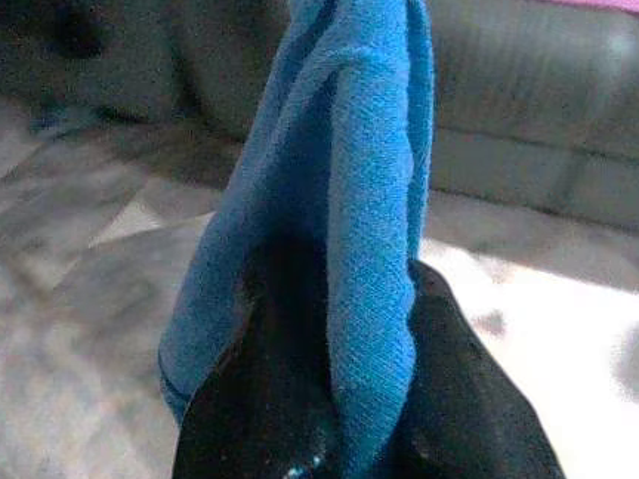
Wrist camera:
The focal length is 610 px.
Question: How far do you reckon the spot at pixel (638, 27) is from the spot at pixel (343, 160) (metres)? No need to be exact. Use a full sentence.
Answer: The distance of the spot at pixel (638, 27) from the spot at pixel (343, 160) is about 0.99 m.

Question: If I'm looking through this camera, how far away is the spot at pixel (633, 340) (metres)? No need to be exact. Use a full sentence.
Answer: The z-distance from the camera to the spot at pixel (633, 340) is 1.04 m.

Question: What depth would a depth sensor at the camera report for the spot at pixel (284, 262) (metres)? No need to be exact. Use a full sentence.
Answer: The camera is separated from the spot at pixel (284, 262) by 0.08 m.

